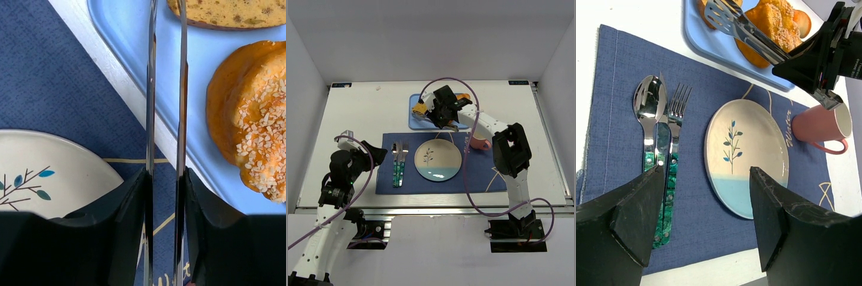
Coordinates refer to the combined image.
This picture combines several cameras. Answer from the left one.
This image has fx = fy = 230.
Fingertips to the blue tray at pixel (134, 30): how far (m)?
~0.123 m

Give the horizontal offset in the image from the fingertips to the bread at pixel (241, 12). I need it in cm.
right 5.7 cm

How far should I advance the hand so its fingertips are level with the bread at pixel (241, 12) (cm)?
~11.5 cm

